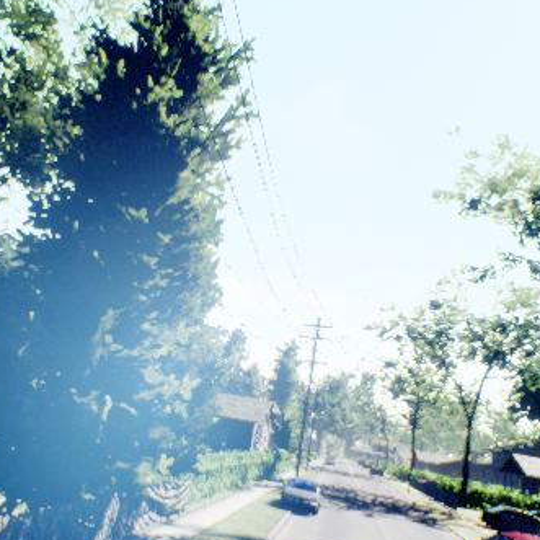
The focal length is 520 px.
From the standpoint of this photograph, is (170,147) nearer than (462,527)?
Yes

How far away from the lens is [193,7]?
52.4 ft

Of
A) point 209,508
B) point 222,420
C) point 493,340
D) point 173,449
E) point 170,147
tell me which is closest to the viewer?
point 173,449

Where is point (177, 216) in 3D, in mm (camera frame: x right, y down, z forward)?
(-2490, -1343, 13606)

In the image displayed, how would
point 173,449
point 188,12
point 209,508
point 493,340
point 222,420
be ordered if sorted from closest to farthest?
point 173,449, point 188,12, point 209,508, point 222,420, point 493,340

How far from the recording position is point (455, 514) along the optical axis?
4178 centimetres

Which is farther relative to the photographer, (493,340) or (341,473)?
(341,473)

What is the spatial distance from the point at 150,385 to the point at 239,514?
39.2 feet

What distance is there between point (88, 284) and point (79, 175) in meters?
3.14

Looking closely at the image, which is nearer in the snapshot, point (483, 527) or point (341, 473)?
point (483, 527)

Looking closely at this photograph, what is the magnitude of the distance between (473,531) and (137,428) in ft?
93.5

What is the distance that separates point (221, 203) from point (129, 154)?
271 cm

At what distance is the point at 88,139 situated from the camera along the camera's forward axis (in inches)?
522

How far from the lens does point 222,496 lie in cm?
2608

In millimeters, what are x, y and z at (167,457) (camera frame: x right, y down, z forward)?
(-2532, 4574, 12048)

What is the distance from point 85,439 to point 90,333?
2.67 meters

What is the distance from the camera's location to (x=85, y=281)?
12168 millimetres

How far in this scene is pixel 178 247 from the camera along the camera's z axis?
13083 mm

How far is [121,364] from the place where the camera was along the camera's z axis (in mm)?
11720

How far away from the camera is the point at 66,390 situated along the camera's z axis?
11302 mm

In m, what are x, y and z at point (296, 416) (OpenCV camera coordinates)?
(2.71, 16.97, 58.79)

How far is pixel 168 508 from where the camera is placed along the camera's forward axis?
12.2m

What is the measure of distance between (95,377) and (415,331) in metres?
50.1
